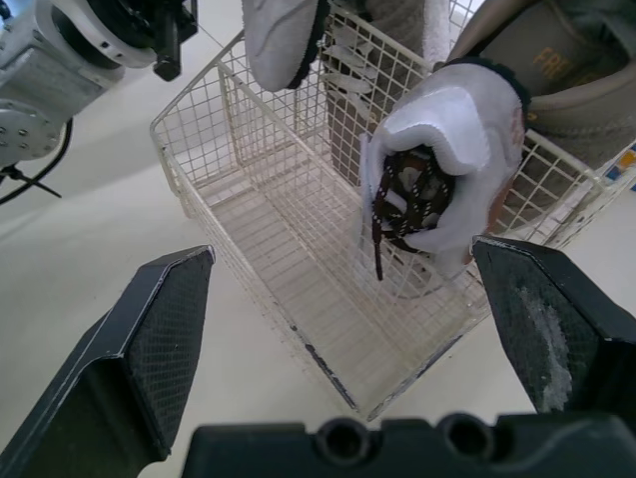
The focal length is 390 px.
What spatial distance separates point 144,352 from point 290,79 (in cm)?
19.5

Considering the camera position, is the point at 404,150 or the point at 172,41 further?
the point at 172,41

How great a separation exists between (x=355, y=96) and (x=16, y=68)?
21.4cm

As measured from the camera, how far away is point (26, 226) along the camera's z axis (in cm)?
36.5

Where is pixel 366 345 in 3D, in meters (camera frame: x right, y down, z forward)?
(0.039, 0.085, 0.310)

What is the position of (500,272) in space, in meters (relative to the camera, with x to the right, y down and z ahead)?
(0.042, 0.008, 0.089)

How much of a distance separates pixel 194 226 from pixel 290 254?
0.322 feet

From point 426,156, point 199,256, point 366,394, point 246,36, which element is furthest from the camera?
point 366,394

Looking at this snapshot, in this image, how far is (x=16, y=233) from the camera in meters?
0.360

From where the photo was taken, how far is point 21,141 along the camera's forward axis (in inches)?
10.10

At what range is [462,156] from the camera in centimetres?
13.9

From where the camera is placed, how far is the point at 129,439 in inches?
2.54

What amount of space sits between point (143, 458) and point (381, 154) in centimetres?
12.6

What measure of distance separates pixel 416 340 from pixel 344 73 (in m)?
0.215

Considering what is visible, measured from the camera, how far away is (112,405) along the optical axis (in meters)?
0.061

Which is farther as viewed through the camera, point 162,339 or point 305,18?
point 305,18

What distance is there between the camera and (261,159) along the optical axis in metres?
0.420

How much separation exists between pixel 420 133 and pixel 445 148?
10 mm

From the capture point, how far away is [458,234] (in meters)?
0.155

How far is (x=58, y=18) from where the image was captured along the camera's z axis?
0.219 m

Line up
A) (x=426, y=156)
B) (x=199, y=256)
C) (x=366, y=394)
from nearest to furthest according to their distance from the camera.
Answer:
(x=199, y=256)
(x=426, y=156)
(x=366, y=394)

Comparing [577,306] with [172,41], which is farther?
[172,41]

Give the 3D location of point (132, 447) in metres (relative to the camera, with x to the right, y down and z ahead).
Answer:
(-0.032, 0.035, 0.065)
